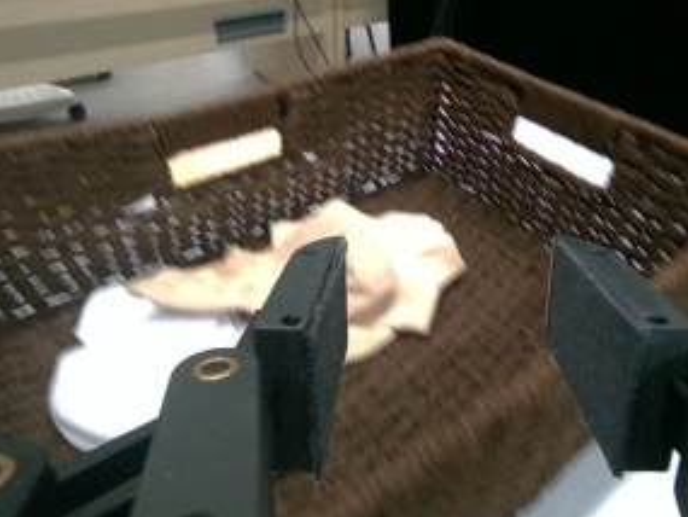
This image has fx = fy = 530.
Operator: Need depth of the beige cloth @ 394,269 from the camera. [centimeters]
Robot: around 34.2cm
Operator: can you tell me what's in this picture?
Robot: a robot gripper is reaching over a brown woven basket that holds a crumpled beige cloth and something white.
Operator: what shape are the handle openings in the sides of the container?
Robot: they're roughly rectangular slots.
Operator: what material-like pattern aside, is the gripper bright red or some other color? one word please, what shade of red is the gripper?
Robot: black
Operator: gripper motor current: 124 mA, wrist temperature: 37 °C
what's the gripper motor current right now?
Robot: the gripper motor current is 124 mA.
